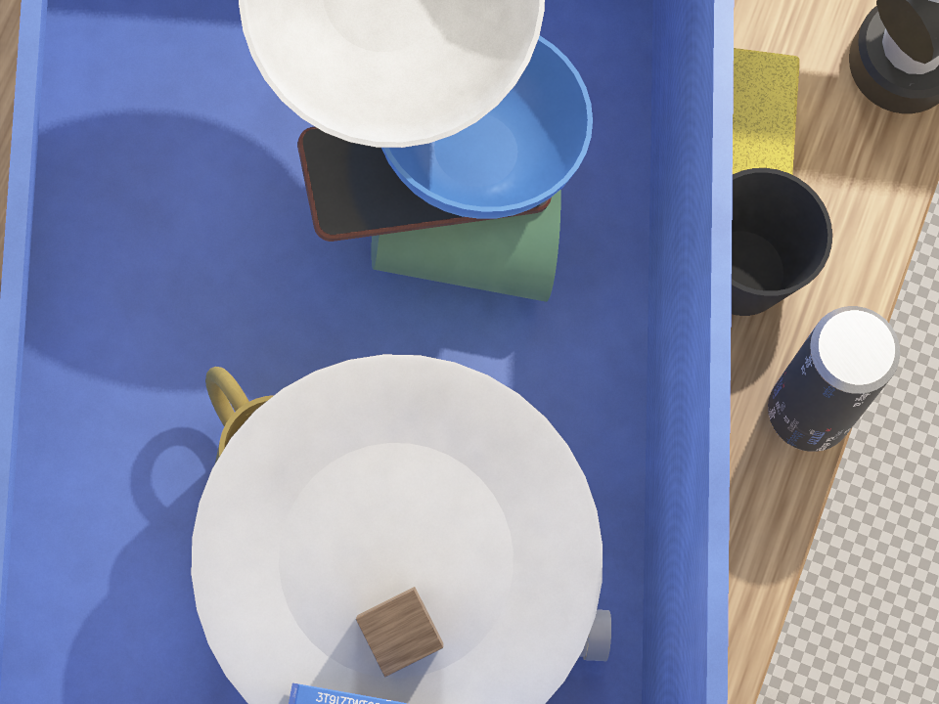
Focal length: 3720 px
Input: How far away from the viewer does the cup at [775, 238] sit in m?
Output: 2.29 m.
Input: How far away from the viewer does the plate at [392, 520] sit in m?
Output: 2.12 m.
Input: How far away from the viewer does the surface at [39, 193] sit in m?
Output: 2.25 m.
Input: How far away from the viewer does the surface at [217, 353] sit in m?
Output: 2.24 m.
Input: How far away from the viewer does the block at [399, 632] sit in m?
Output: 2.08 m.
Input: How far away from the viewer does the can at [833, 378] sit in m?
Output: 2.14 m.
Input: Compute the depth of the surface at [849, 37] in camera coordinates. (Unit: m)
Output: 2.35 m.
